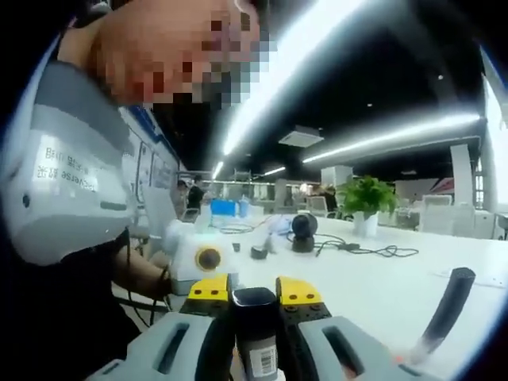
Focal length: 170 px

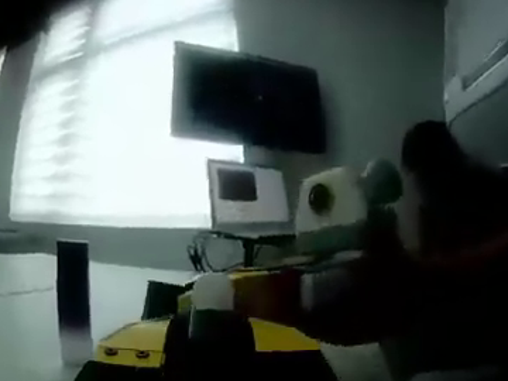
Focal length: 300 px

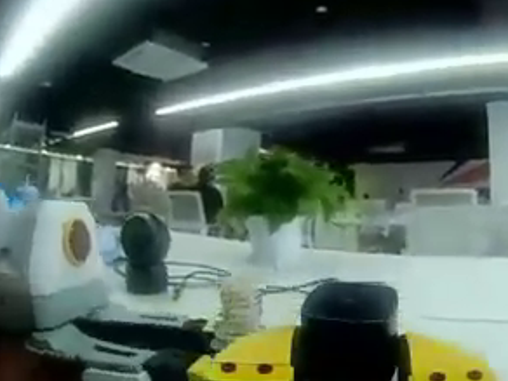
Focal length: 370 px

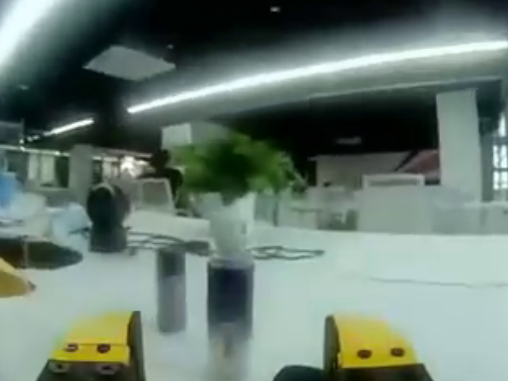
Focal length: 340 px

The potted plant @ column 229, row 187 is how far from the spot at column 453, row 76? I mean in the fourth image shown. About 174.0 in.
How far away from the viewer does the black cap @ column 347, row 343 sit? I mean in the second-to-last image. About 3.9 in.
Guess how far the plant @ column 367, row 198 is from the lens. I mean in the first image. About 27.6 in.
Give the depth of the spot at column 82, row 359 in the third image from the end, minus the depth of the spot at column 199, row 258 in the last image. -18.5 in.
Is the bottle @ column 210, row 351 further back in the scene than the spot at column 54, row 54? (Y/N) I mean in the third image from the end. N.
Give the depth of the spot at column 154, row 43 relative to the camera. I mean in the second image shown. About 64.9 in.
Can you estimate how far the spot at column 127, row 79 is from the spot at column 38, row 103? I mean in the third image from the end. About 35.4 in.
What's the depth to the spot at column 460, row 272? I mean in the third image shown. About 30.1 in.
